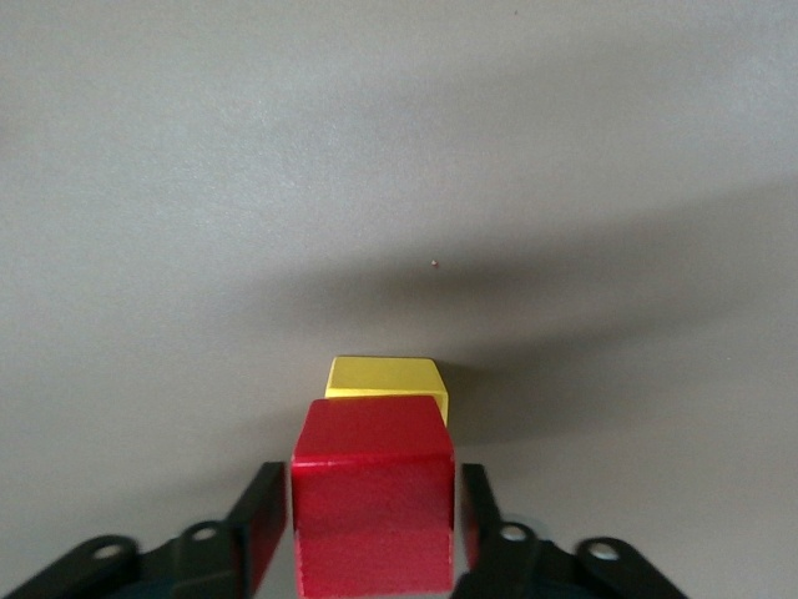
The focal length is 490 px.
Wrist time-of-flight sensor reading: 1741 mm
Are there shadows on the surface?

Yes, there are dark, soft shadows on the surface.

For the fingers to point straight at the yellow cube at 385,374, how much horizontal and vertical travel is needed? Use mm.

3 mm right and 27 mm up to line up with the yellow cube at 385,374.

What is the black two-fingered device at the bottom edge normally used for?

It is a gripper, used for grasping and holding objects.

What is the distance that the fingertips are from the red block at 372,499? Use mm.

Roughly 21 mm.

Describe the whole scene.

A red block sits between two black gripper fingers at the bottom of the view, with a yellow block just beyond it. They are set against a plain grey surface with soft shadows stretching to the right. The rest of the surface is almost empty apart from a tiny speck or two.

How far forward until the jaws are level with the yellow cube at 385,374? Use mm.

51 mm.

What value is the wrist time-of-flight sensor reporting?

1741 mm

